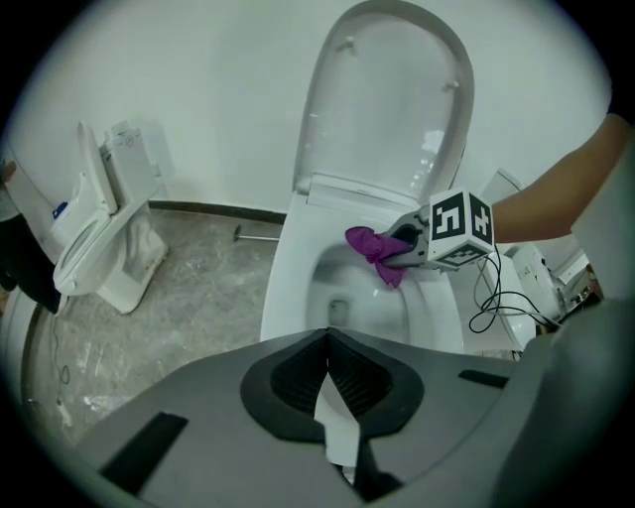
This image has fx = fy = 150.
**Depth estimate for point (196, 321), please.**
about 52 cm

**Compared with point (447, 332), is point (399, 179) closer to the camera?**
no

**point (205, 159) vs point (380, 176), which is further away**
point (205, 159)

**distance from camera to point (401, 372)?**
about 5 cm

